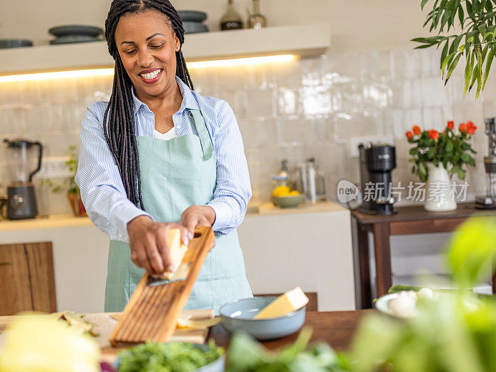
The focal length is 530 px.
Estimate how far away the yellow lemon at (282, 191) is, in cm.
289.3
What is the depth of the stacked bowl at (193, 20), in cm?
285.9
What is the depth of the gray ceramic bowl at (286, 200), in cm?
281.6
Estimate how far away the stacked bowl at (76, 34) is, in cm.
291.4
